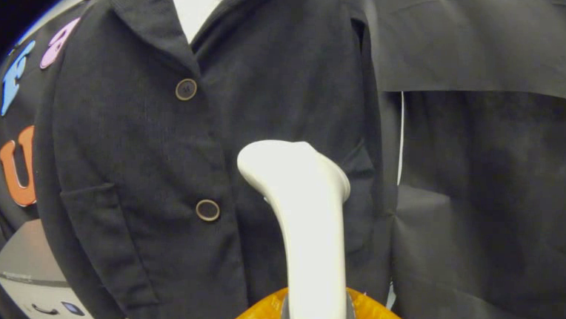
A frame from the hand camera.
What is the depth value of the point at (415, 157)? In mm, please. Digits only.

775

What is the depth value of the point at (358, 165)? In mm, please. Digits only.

267

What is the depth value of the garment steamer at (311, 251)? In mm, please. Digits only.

108

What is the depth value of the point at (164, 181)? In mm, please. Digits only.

203

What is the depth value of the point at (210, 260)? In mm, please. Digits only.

217

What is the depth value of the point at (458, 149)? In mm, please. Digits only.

585

